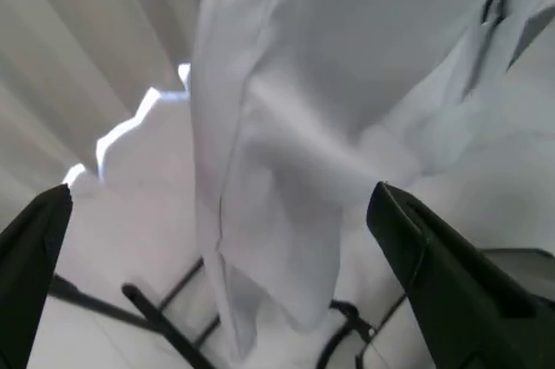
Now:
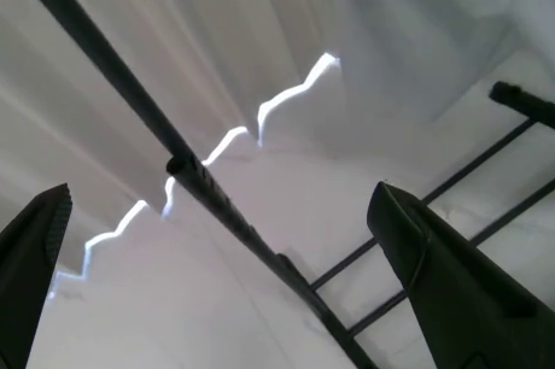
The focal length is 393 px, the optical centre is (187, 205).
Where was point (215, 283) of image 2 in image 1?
[70, 324]
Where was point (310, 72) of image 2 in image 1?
[139, 107]
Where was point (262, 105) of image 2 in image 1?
[99, 141]
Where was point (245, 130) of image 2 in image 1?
[84, 169]
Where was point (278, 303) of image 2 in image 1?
[130, 332]
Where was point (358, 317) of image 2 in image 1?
[200, 330]
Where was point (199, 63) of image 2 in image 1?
[20, 108]
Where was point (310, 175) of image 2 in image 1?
[148, 203]
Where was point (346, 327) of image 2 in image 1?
[191, 340]
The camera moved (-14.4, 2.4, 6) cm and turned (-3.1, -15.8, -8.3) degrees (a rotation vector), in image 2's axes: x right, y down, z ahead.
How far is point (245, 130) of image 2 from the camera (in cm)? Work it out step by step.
In image 1: (84, 169)
Lens distortion: small
Corrected for the turn = (84, 169) rotated by (3.1, 15.8, 8.3) degrees = (202, 142)
Shift in x = 202 − 245 = -43 px
Pixels from centre = 202 − 187 = 15 px
Depth = (focal length × move right − pixels from centre × move ahead) / shift = (393 × (-14.4) − 15 × 6) / (-43) = (-5659.2 − 90) / (-43) = -5749.2 / (-43) = 133.7 cm
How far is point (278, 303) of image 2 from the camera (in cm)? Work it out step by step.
In image 1: (130, 332)
Lens distortion: small
Corrected for the turn = (130, 332) rotated by (3.1, 15.8, 8.3) degrees = (223, 306)
Shift in x = 223 − 278 = -55 px
Pixels from centre = 223 − 187 = 36 px
Depth = (focal length × move right − pixels from centre × move ahead) / shift = (393 × (-14.4) − 36 × 6) / (-55) = (-5659.2 − 216) / (-55) = -5875.2 / (-55) = 106.8 cm
